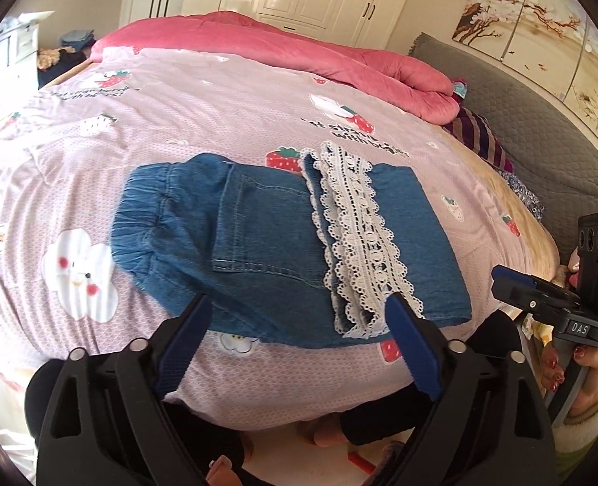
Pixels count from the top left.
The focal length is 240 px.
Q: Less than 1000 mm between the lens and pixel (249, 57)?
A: yes
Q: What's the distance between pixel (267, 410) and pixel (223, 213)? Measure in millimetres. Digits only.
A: 157
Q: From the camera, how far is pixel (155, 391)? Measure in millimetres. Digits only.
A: 54
